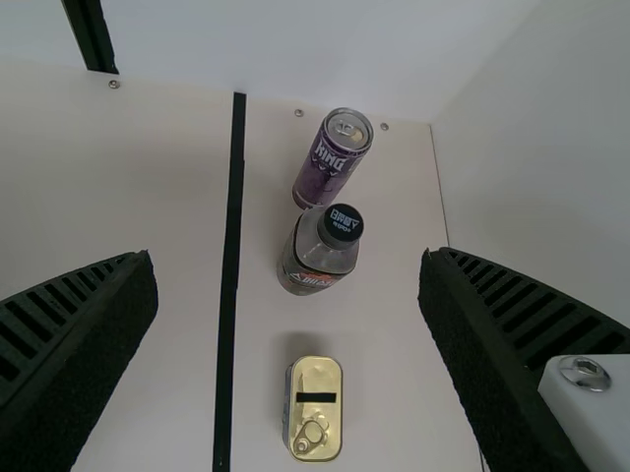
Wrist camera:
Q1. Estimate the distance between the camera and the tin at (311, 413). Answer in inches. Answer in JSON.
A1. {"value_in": 15.5}

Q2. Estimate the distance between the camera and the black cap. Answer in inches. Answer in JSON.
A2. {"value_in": 13.6}

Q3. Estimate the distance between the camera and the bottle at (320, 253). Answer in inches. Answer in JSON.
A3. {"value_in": 14.3}

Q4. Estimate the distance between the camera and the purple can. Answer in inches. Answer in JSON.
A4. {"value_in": 15.6}

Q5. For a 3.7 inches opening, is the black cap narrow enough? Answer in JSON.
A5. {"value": true}

